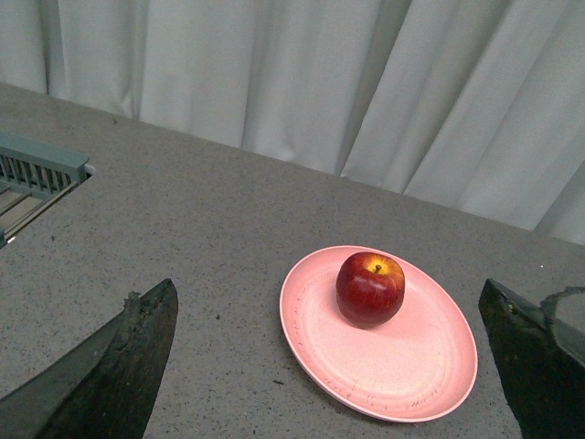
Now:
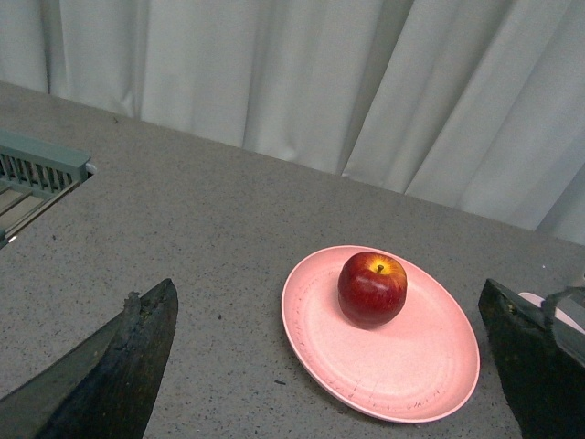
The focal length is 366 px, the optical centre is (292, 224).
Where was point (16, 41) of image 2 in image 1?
[15, 42]
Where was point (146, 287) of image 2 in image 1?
[145, 287]
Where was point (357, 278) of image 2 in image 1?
[355, 278]
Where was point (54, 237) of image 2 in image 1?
[53, 237]
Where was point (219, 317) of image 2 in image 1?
[218, 317]
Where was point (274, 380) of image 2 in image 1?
[272, 380]
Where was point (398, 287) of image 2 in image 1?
[395, 287]
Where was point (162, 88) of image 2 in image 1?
[160, 89]
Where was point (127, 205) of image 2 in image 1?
[126, 205]
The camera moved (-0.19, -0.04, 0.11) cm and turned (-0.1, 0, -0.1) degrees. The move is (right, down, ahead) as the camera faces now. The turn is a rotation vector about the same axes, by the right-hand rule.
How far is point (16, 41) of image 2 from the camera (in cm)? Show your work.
In image 1: (15, 42)
Lens distortion: small
Corrected for the turn = (15, 42) rotated by (0.1, 0, 0.1) degrees = (15, 41)
Disparity in x = 15 − 16 = -1 px, too small to triangulate
Depth by eye ≈ 65.8 cm
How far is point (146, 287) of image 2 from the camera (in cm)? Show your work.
In image 1: (145, 287)
Lens distortion: small
Corrected for the turn = (145, 287) rotated by (0.1, 0, 0.1) degrees = (145, 286)
Disparity in x = 145 − 146 = -1 px, too small to triangulate
Depth by eye ≈ 40.6 cm
